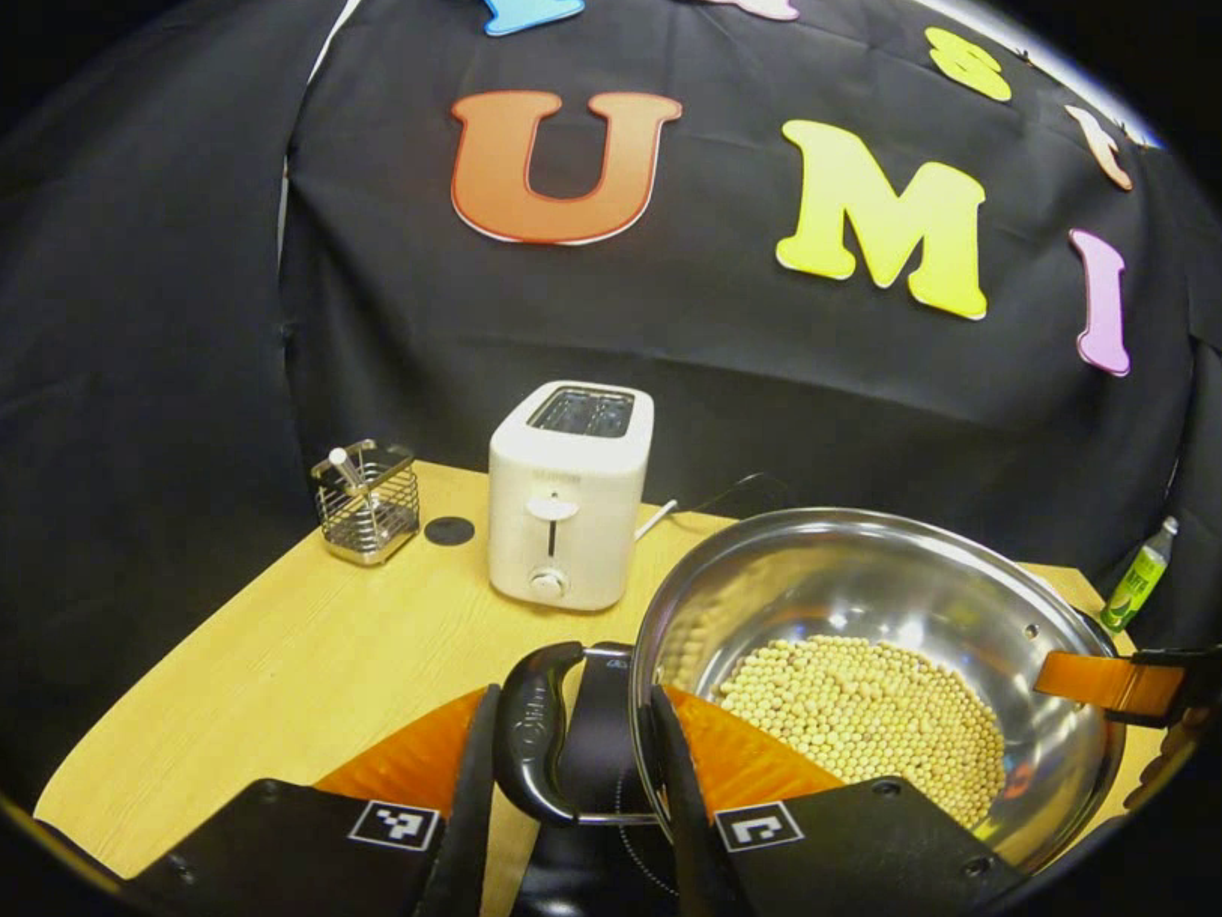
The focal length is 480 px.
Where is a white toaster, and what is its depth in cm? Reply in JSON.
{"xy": [568, 493], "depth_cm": 35.3}
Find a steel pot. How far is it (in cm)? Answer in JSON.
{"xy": [911, 584], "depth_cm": 24.2}
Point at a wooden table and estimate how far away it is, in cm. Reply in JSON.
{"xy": [281, 677], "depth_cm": 27.3}
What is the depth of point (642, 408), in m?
0.470
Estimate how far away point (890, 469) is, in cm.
64.2
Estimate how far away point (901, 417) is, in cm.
60.2
